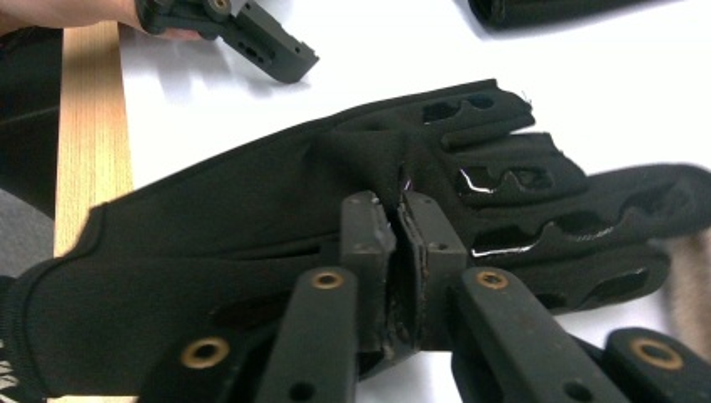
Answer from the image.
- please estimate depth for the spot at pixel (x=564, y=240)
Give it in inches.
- 4.6 in
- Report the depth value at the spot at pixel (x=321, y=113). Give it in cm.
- 17.7 cm
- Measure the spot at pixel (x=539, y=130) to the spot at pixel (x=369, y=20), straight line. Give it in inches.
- 4.5 in
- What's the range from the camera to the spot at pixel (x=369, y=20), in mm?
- 208 mm
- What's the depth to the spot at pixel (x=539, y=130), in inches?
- 6.2 in
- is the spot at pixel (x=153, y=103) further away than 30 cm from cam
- no
